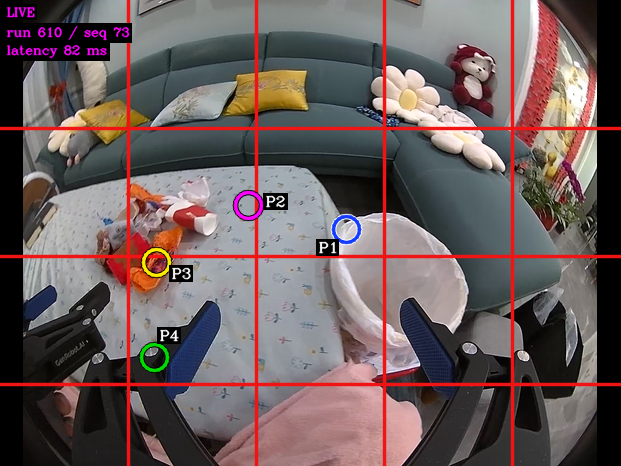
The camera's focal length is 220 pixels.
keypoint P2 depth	17.7 in
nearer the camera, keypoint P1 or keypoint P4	keypoint P4
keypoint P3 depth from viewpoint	12.8 in
